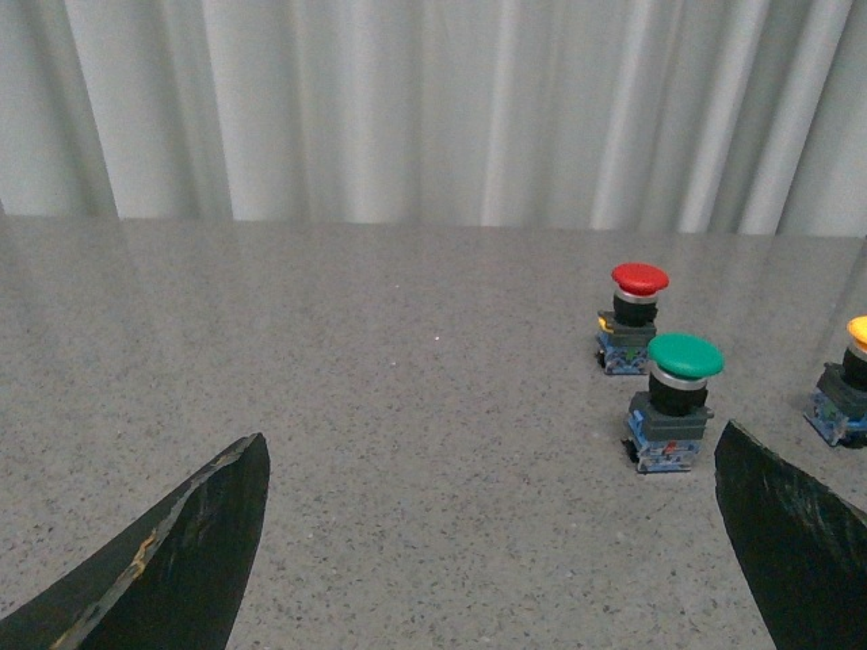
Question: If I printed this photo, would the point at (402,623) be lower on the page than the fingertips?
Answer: Yes.

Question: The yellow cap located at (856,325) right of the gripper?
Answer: Yes.

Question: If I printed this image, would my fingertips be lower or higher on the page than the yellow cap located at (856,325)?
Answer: The fingertips are lower in the image.

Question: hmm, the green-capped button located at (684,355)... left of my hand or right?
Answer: Right.

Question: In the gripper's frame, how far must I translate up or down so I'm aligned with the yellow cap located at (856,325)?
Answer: The up/down move of the end effector in its own frame that lines it up with the yellow cap located at (856,325) is 3.3 in down.

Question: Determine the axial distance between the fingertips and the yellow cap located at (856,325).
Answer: Close to 7.5 in.

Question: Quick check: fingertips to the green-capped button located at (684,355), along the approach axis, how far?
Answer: 6.1 in forward.

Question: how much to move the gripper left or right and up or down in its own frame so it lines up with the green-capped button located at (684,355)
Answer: Move the gripper 4.7 in right and 3.2 in down.

